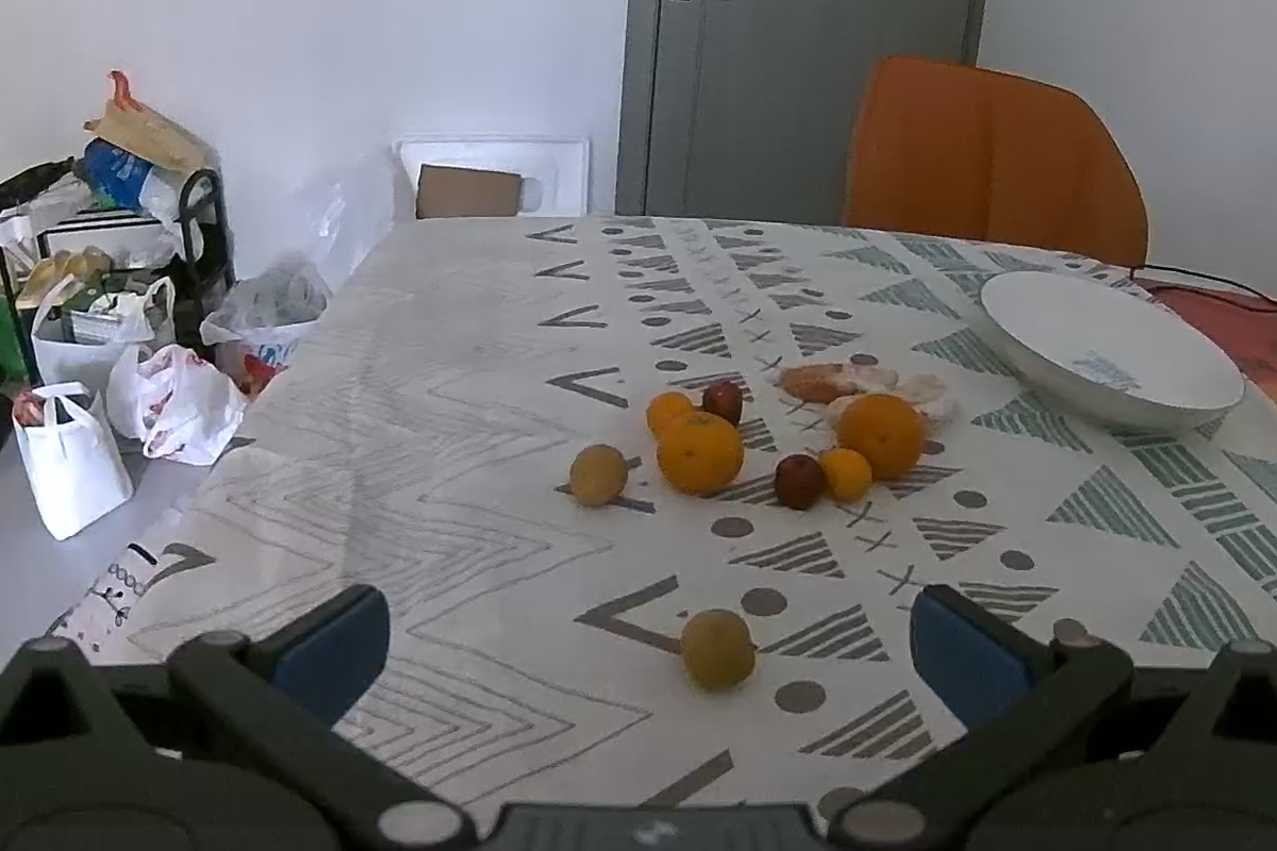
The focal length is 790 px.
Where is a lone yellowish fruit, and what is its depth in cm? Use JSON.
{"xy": [718, 649], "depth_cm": 26.5}
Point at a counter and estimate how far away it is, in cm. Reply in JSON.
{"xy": [408, 439], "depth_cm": 38.4}
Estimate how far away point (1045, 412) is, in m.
0.454
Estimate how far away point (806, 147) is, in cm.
189.0
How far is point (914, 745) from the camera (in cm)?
25.0
